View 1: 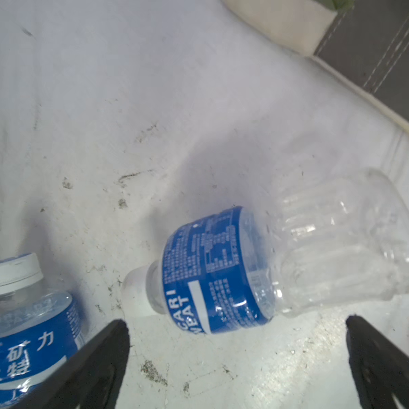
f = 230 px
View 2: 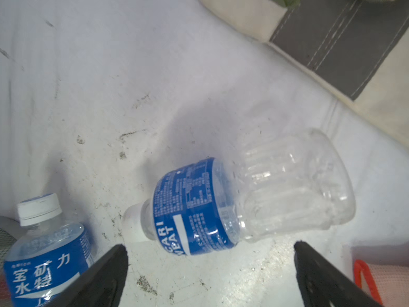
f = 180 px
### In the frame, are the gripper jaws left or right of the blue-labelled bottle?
right

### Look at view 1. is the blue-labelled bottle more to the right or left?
left

